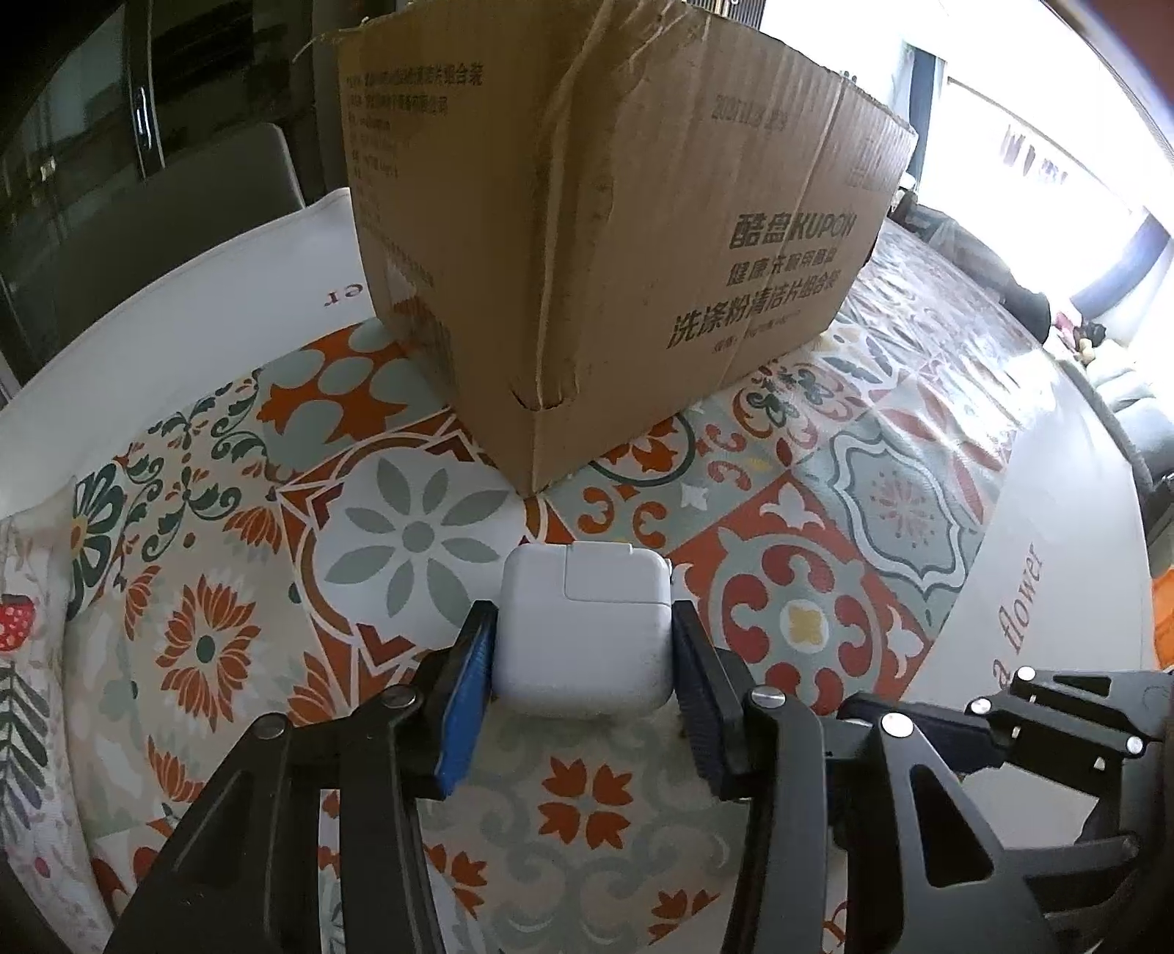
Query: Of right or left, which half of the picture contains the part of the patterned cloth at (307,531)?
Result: left
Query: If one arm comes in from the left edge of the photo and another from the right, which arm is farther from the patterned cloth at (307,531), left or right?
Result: right
